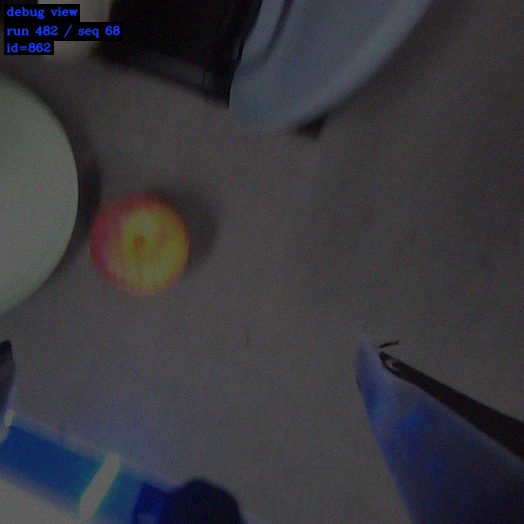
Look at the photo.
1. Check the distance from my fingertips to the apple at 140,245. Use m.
0.209 metres
